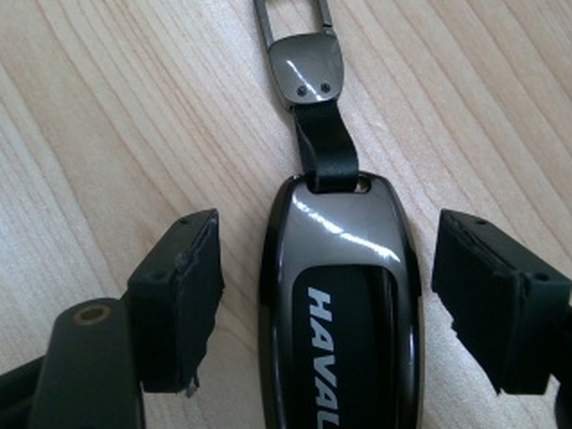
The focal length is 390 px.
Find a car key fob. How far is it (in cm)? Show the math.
Position in the image: (339, 282)
Edges: (260, 301), (416, 301)
Size in pixels = 416 - 260 = 156 px
Physical size ~ 3.9 cm
Distance from the camera = focal length * physical size / size in pixels = 390 * 3.9 / 156 = 9.8 cm
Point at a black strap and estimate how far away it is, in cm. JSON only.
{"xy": [325, 144], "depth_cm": 10.0}
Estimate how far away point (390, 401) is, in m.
0.098
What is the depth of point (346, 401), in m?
0.099
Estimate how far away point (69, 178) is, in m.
0.110
